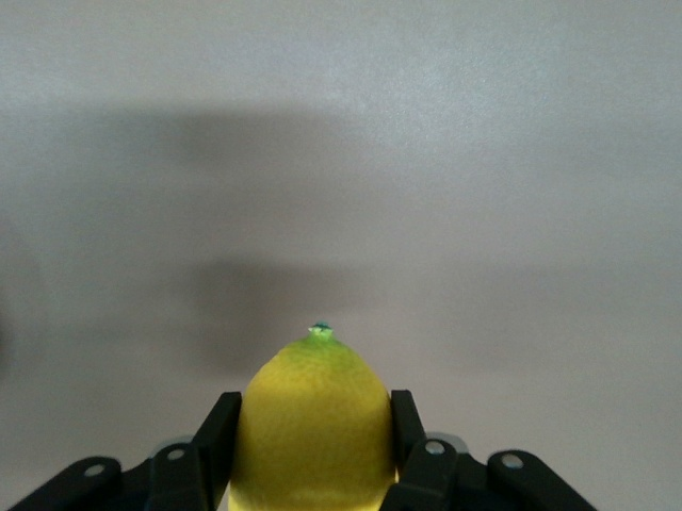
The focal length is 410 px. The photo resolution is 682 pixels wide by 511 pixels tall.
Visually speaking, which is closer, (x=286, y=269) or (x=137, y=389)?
(x=286, y=269)

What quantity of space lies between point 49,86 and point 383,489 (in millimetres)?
267

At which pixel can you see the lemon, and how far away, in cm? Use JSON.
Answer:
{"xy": [313, 426], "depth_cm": 12.5}

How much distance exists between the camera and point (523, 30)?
0.232 m

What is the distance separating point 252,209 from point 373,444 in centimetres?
17.0

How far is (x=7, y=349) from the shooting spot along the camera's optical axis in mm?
281

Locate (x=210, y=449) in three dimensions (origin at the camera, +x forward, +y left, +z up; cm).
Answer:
(11.9, 3.9, -5.6)

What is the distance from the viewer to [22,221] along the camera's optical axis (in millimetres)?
254

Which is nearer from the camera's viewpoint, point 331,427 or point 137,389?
point 331,427

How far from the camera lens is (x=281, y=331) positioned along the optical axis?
0.938ft

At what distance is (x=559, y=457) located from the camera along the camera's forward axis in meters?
0.333

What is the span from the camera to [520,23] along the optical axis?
0.231 metres

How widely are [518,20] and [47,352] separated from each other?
368 millimetres

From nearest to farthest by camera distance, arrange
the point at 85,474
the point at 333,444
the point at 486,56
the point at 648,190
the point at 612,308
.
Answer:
the point at 85,474 → the point at 333,444 → the point at 486,56 → the point at 648,190 → the point at 612,308

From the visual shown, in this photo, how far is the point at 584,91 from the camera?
0.801 ft

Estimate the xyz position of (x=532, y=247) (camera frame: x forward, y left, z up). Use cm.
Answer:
(27.4, -12.6, 0.6)

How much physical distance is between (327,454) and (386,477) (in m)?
0.023

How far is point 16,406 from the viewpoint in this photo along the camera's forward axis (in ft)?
0.970
